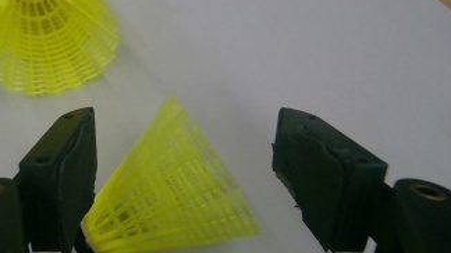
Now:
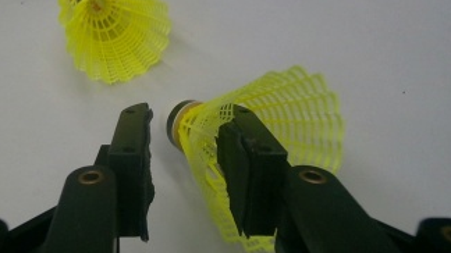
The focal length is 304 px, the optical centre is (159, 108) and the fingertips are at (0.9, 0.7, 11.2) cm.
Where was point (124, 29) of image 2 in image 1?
[63, 24]
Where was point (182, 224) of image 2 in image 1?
out of view
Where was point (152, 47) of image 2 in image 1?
[93, 57]
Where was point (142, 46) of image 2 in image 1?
[81, 52]
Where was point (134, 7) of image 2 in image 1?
[78, 2]
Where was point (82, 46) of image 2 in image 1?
[4, 38]
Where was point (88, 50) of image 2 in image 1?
[10, 45]
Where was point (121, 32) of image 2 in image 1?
[59, 27]
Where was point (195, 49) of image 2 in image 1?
[144, 64]
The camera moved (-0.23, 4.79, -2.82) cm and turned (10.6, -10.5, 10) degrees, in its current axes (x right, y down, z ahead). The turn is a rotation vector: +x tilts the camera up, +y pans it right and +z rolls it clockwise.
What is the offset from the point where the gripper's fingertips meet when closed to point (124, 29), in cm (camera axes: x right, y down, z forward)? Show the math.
Same point in image 1: (63, 24)
Lens distortion: small
Corrected for the turn = (63, 24) rotated by (-10.6, 10.5, -10) degrees = (116, 96)
Parallax in y = 96 - 29 = 67 px
Pixels from centre = 96 - 108 = -12 px
Depth = (focal length × move down - pixels from centre × move ahead) / parallax = (304 × 4.79 - (-12) × (-2.82)) / 67 = (1456.16 - 33.84) / 67 = 1422.32 / 67 = 21.2 cm
Right of the camera = (x - centre x) × depth / focal length = (124 - 159) × 21.2 / 304 = -2.4 cm
Down from the camera = (y - centre y) × depth / focal length = (29 - 108) × 21.2 / 304 = -5.5 cm
Offset = (right, down, depth) - fingertips = (-2.4, -5.5, 21.2) - (0.9, 0.7, 11.2) = (-3.3, -6.2, 10.0) cm
Between the fingers? no
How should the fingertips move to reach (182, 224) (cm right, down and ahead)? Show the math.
Same point in image 1: out of view, so can't triangulate
Depth by eye ≈ 14.3 cm
Right of the camera = (x - centre x) × depth / focal length = (182 - 159) × 14.3 / 304 = 1.1 cm
Down from the camera = (y - centre y) × depth / focal length = (224 - 108) × 14.3 / 304 = 5.5 cm
Offset = (right, down, depth) - fingertips = (1.1, 5.5, 14.3) - (0.9, 0.7, 11.2) = (0.2, 4.8, 3.1) cm
Between the fingers? no
